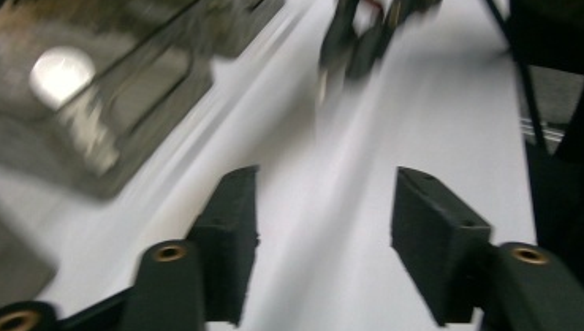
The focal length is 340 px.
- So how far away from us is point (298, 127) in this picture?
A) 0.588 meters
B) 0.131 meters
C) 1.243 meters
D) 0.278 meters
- D)
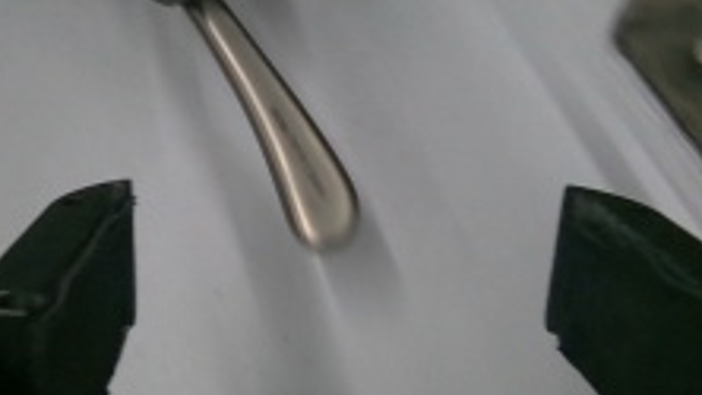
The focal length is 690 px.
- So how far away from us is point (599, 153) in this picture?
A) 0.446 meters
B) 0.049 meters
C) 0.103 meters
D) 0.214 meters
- D)
